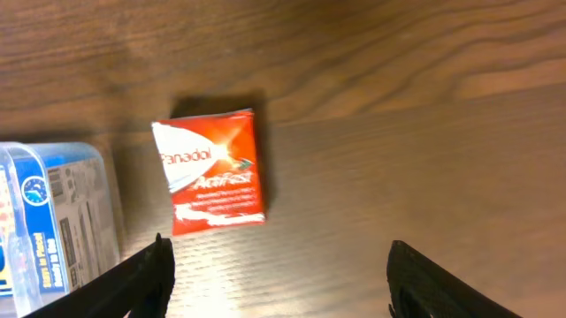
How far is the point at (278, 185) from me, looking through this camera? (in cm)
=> 23.7
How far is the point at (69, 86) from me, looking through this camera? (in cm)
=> 22.6
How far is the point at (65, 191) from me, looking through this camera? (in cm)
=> 18.1
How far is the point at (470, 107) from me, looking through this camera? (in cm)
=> 23.1
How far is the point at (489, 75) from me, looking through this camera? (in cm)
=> 22.8
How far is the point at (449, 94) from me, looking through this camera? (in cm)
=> 22.9
